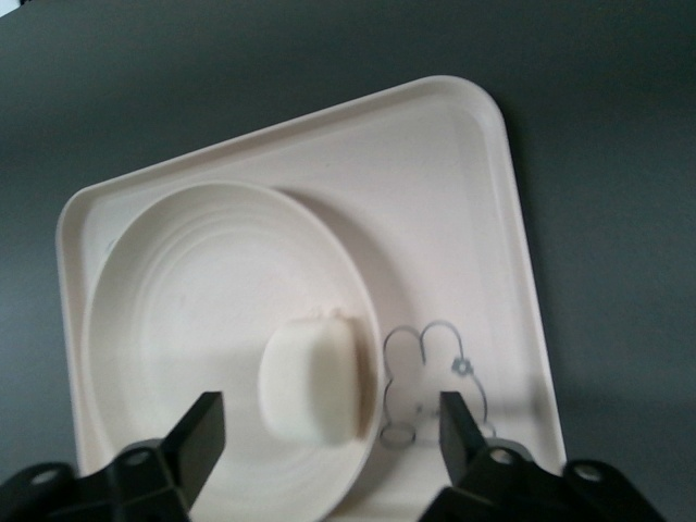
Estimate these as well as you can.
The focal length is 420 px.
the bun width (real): 56 millimeters.
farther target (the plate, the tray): The plate.
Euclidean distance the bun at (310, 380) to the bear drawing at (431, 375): 64 millimeters.
